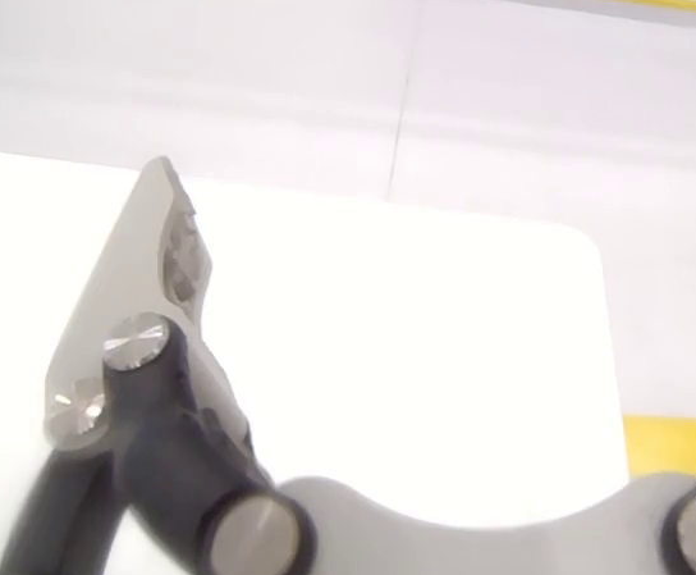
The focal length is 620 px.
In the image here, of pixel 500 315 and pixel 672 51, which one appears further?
pixel 672 51

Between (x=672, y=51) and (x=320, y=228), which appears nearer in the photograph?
(x=320, y=228)

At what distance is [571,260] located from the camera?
1.508 ft

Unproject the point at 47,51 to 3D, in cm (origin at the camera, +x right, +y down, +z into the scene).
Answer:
(-73.0, -56.8, 159.4)

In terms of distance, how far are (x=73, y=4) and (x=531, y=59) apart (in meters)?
1.227

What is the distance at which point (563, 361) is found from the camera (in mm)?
417

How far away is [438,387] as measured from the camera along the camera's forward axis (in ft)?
1.352

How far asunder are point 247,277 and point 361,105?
1092mm

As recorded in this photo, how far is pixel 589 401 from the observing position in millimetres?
403

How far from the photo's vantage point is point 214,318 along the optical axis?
0.449m

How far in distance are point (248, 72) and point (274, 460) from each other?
1314mm

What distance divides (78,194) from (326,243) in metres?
0.187

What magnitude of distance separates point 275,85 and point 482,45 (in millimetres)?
567

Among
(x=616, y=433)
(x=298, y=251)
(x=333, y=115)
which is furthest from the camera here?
(x=333, y=115)

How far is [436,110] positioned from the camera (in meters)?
1.462

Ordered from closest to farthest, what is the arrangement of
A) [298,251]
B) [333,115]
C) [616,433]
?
[616,433]
[298,251]
[333,115]

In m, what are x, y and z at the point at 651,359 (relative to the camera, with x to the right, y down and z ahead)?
(0.544, 0.145, 1.097)

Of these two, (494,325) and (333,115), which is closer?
(494,325)

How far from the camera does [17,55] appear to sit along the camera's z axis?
1.584 m

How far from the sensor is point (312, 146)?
140.3 cm

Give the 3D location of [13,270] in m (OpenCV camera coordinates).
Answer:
(-0.216, -0.015, 0.470)

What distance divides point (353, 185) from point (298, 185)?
0.111 metres

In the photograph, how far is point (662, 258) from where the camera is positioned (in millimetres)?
1208
